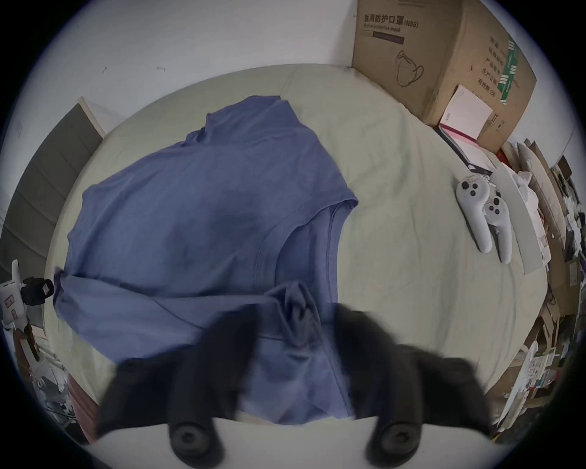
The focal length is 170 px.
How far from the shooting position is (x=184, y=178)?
0.734 ft

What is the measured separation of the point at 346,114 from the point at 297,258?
31.1 cm

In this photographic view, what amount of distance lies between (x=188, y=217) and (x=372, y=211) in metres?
0.224

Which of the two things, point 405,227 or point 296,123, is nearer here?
point 405,227

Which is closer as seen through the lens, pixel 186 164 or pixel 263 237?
pixel 263 237

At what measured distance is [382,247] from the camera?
171 mm

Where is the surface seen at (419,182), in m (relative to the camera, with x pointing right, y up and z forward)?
(0.192, 0.079, 0.210)

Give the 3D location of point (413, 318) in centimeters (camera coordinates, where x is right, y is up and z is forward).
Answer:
(12.5, -8.7, 13.7)

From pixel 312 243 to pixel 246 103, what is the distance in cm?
37.2

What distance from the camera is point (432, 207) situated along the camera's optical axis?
19.2cm

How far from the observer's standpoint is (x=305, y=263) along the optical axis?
0.165 m

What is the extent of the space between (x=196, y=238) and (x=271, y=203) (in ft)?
0.316

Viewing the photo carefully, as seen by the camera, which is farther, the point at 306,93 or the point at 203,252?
the point at 306,93

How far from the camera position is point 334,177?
0.207 metres

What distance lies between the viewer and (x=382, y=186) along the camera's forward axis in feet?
0.673

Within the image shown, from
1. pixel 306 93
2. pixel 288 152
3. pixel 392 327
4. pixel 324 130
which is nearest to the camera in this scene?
pixel 392 327

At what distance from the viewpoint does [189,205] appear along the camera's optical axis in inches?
7.90

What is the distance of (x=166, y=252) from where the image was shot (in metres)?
0.174

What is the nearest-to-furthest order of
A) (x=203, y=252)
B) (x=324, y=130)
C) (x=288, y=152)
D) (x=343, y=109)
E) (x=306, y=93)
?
(x=203, y=252) → (x=288, y=152) → (x=324, y=130) → (x=343, y=109) → (x=306, y=93)

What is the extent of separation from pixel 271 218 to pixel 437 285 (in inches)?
8.18

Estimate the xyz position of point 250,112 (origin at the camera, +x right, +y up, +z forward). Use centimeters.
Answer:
(-8.9, 25.4, 29.7)

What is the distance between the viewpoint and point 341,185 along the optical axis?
19.9 cm

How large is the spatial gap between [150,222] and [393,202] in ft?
1.094
